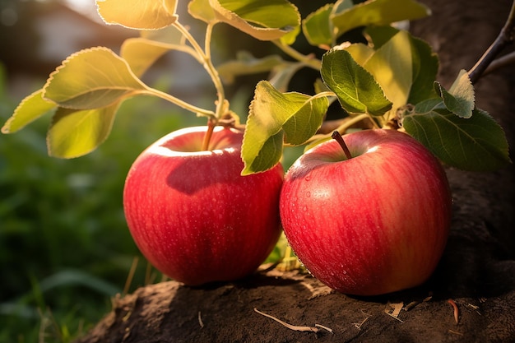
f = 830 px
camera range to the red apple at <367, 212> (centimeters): 35.9
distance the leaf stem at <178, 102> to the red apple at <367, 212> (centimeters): 13.2
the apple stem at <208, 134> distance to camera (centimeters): 43.3
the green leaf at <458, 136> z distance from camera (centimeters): 38.4
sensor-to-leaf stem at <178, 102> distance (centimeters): 44.0
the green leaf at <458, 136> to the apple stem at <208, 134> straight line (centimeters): 12.8
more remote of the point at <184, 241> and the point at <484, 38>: point at <484, 38>
